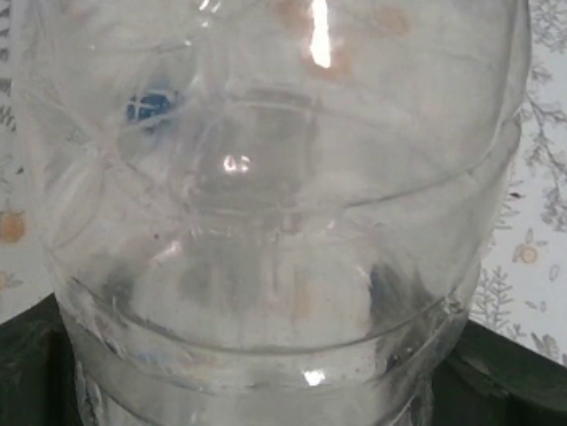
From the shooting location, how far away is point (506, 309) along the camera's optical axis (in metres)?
0.323

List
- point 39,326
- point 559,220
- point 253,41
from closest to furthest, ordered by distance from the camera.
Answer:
point 39,326 < point 559,220 < point 253,41

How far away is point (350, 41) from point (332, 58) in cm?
1.4

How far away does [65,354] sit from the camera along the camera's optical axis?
0.098 meters

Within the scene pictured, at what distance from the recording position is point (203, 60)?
1.131ft

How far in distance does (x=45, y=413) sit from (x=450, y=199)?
277 millimetres

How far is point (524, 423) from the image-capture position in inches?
2.48

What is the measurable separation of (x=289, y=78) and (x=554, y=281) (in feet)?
0.563

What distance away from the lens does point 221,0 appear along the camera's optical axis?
351 mm

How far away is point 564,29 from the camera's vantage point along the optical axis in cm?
33.9

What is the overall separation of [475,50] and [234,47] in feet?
0.429

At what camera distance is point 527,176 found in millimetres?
331

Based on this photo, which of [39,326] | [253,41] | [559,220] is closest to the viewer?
[39,326]

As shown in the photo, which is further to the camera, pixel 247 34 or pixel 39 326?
pixel 247 34

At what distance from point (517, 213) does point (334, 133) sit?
0.336 feet

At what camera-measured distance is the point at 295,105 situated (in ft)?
1.125

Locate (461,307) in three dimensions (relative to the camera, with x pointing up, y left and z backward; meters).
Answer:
(-0.047, -0.089, -0.325)

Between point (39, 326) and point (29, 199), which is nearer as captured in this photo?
point (39, 326)

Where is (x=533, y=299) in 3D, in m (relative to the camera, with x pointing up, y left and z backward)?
(-0.043, -0.124, -0.322)

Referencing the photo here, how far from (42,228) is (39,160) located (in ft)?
0.132

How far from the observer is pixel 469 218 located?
13.04 inches

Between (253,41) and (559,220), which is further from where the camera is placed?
(253,41)

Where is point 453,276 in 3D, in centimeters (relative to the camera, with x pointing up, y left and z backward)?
(-3.2, -8.6, -32.7)
